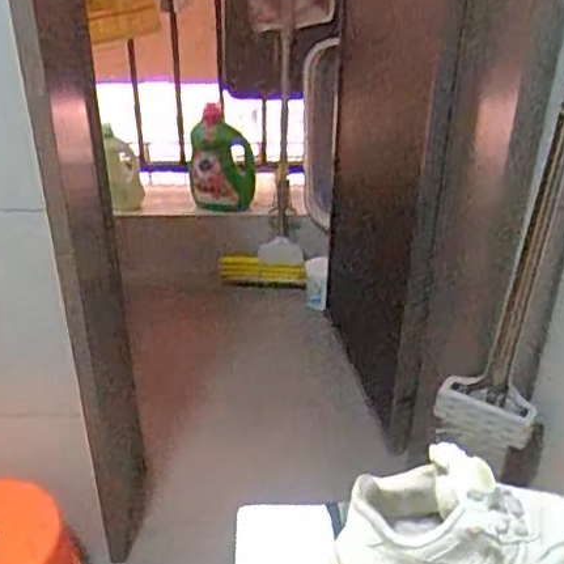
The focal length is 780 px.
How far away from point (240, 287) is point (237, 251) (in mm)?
109

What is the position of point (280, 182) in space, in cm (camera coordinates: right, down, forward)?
(-0.4, -28.8, 230.2)

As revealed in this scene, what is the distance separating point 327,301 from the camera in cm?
226.1

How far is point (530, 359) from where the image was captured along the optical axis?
1.25 meters

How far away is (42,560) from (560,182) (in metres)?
0.98

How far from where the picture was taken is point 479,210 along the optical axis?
1.58 meters

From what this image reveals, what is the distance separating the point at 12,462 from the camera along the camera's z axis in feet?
4.56

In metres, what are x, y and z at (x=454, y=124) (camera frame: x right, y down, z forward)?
(0.327, -0.296, 1.512)

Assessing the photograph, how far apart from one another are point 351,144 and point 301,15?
0.36m

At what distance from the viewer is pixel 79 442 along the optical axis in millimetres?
1414

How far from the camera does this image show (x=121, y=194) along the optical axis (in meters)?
2.33

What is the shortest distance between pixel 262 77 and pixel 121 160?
1.675 feet

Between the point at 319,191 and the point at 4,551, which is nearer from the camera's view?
the point at 4,551

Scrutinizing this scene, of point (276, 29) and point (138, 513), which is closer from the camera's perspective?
point (138, 513)

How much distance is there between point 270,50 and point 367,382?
0.99 metres

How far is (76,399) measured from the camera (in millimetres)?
1379

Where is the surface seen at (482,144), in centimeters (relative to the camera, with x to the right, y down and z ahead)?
(37.6, -25.7, 150.1)

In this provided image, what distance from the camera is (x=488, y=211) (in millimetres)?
1574

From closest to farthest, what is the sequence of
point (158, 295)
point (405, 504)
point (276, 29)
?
point (405, 504) < point (276, 29) < point (158, 295)

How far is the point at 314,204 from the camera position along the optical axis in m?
2.27

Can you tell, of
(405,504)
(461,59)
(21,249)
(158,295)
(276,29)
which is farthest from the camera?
(158,295)

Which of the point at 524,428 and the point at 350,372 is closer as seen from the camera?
the point at 524,428

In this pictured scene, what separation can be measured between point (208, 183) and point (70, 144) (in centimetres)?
59.6
